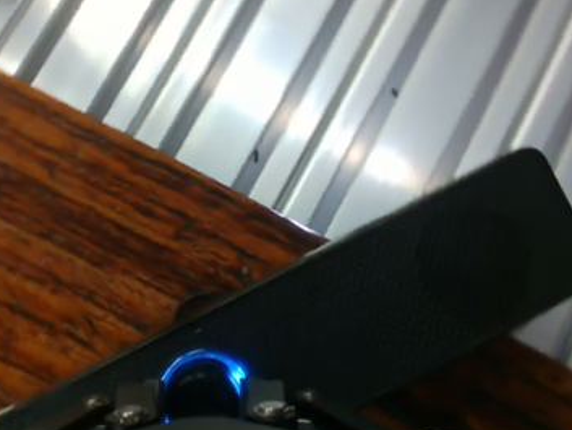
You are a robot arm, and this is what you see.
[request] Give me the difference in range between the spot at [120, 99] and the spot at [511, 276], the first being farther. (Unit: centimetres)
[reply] 6.4 cm.
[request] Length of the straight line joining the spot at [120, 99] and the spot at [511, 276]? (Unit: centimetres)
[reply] 19.4 cm.
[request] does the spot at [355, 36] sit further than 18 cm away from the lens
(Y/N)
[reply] Y.
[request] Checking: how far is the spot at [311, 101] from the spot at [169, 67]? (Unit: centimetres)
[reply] 7.2 cm.
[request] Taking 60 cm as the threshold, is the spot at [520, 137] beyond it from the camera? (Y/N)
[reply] N.
